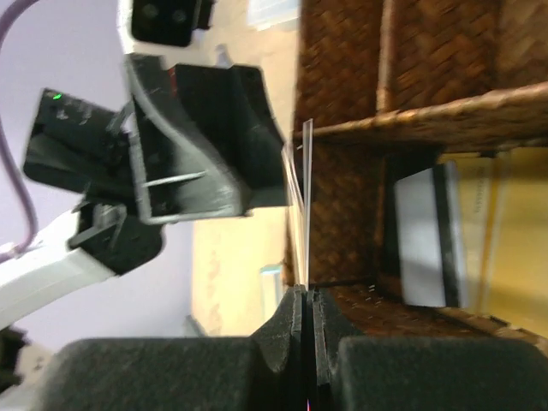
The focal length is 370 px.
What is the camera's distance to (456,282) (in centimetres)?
20.1

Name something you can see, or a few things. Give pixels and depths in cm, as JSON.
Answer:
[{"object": "gold card", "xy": [535, 240], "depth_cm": 15.9}, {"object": "whitish card", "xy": [424, 240], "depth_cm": 22.8}]

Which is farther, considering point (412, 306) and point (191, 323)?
point (191, 323)

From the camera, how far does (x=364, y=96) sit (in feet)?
0.88

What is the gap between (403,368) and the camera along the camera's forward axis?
34mm

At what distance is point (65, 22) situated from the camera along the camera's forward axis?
2.666 feet

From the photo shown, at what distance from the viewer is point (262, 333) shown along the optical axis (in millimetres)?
93

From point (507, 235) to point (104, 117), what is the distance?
0.29 meters

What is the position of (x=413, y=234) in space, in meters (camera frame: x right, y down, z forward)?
(0.092, 0.019, 0.237)

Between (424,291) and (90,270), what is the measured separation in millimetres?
294

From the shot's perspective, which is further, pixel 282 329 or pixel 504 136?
pixel 504 136

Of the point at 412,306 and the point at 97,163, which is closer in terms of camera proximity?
the point at 412,306

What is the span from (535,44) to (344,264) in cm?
17.8

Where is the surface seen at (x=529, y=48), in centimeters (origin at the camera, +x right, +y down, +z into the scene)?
(13.0, -8.1, 17.6)

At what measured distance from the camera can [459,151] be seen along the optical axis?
0.692 ft

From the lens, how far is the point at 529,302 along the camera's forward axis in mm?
160

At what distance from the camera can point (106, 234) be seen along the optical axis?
33.7 cm

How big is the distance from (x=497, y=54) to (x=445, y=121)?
8.1 cm
